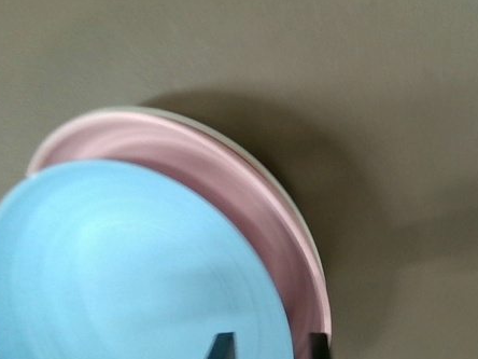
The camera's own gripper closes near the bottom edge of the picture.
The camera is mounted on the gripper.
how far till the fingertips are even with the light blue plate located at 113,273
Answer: about 8.0 centimetres
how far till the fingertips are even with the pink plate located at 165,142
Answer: about 4.1 centimetres
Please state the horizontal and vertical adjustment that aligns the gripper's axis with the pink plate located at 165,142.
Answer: 5.1 centimetres left, 8.4 centimetres up
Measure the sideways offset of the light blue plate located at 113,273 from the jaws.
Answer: 9.6 centimetres left
